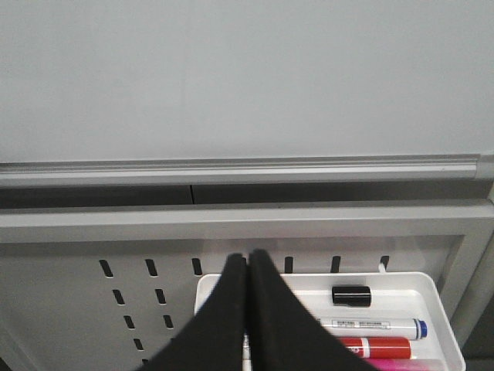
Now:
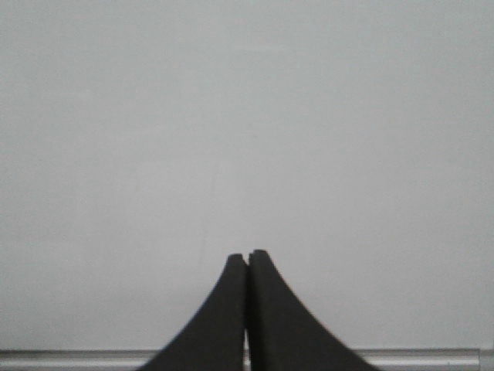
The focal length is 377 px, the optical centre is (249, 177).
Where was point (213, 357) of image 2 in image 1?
on the gripper
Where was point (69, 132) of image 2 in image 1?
out of view
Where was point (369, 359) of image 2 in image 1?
[360, 179]
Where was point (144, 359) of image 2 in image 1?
[129, 179]
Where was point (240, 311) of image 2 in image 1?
on the gripper
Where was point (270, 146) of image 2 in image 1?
out of view
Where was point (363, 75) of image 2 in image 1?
out of view
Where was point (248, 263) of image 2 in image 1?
on the gripper
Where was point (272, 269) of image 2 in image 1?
on the gripper
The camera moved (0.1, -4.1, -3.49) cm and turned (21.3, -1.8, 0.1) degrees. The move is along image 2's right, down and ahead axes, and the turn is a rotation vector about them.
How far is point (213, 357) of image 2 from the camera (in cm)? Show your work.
Same point in image 1: it moves with the camera, so can't triangulate
Depth ~ 6.4 cm
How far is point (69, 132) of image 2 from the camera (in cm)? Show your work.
Same point in image 1: out of view, so can't triangulate
Depth ~ 27.9 cm
